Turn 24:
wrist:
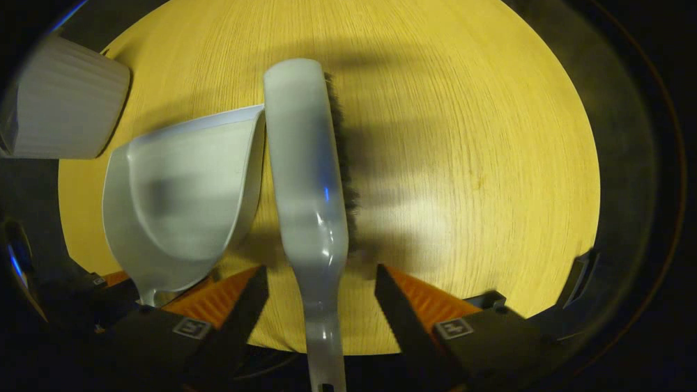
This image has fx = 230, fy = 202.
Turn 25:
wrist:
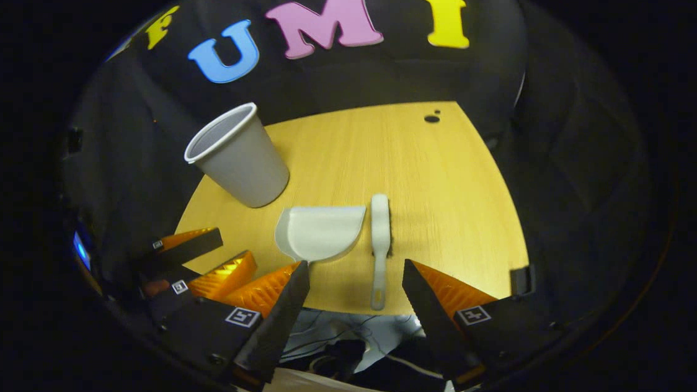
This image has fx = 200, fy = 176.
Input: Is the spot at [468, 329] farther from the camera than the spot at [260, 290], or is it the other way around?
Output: I think the spot at [260, 290].
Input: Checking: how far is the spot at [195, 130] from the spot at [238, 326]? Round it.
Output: It comes to 34 inches.
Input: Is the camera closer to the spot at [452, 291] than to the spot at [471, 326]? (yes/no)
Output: no
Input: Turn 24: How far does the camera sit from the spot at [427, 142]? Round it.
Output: The depth is 6 inches.
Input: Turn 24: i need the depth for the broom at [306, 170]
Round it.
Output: Its depth is about 5 inches.
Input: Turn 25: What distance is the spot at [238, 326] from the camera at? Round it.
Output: That's 2 inches.
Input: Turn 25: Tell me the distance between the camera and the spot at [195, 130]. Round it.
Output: It's roughly 24 inches from the lens.
